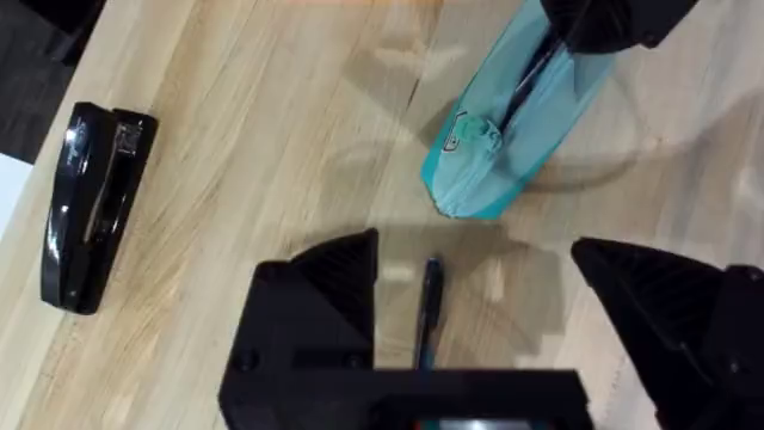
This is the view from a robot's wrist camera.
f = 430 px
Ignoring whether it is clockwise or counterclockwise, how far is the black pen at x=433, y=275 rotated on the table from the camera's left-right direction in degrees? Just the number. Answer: 82
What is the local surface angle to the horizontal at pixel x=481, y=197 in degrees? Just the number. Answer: 69
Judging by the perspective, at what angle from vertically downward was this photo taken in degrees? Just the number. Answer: 9
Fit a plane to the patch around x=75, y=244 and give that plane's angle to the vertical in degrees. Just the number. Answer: 22
